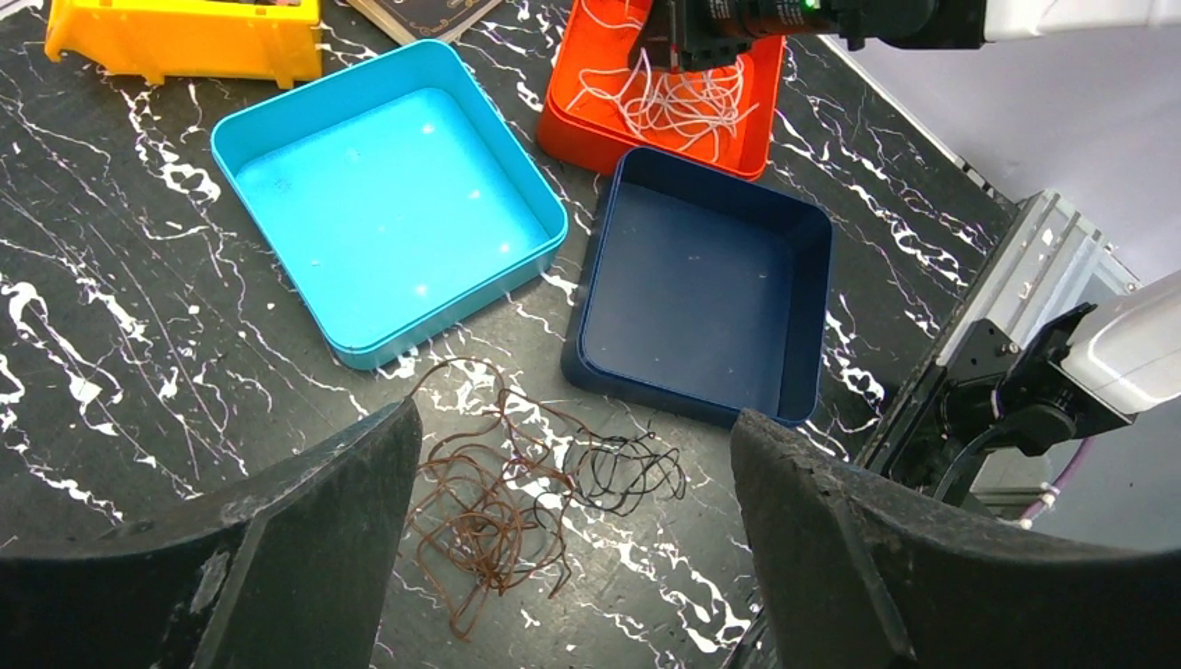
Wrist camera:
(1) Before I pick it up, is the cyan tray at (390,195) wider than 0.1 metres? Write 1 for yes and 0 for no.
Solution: 1
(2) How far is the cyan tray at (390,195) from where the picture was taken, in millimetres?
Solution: Approximately 461 millimetres.
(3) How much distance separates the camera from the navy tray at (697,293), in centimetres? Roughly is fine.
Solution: Approximately 50 centimetres.
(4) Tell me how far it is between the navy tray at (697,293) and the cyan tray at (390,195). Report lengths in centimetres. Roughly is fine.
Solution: Approximately 26 centimetres.
